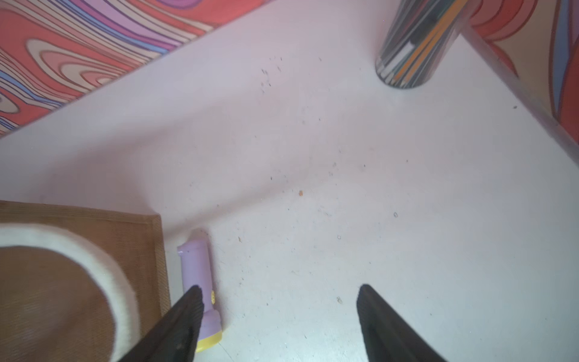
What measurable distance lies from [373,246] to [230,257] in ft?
0.651

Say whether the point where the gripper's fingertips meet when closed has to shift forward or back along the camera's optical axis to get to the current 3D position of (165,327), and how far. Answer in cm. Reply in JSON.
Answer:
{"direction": "back", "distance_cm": 2.1}

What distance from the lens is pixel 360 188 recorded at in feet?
0.950

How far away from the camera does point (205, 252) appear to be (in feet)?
0.930

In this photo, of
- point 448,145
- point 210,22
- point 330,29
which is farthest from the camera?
point 210,22

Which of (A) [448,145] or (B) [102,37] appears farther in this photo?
(B) [102,37]

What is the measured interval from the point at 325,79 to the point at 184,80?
287 mm

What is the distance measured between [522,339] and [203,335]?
347mm

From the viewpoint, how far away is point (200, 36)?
1.487ft

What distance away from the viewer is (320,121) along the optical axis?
0.332 metres

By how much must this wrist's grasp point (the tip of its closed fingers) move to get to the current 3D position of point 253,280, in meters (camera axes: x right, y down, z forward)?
(-0.039, 0.078, 0.185)

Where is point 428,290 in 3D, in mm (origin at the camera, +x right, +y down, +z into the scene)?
(175, 122, 241)

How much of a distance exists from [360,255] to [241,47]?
420 millimetres

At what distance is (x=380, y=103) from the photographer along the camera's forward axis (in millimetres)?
321

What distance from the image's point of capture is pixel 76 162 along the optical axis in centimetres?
41.2

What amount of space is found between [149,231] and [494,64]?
1.903 ft

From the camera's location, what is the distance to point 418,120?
0.302 meters

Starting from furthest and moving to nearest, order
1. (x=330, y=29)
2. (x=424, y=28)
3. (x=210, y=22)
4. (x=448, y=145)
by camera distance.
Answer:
(x=210, y=22)
(x=330, y=29)
(x=448, y=145)
(x=424, y=28)

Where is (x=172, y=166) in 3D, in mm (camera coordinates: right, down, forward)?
(-196, -23, 362)

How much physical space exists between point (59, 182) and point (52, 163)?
0.179 ft

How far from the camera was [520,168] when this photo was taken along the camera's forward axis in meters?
0.260

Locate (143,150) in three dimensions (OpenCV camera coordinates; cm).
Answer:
(-26.3, -5.4, 38.6)

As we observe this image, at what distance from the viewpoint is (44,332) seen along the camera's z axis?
0.170 m

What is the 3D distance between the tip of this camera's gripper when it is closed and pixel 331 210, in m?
0.205

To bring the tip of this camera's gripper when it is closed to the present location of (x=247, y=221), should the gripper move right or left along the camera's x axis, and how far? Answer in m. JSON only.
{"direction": "left", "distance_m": 0.053}

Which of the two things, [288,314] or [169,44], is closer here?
[288,314]

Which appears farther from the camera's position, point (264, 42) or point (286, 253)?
point (264, 42)
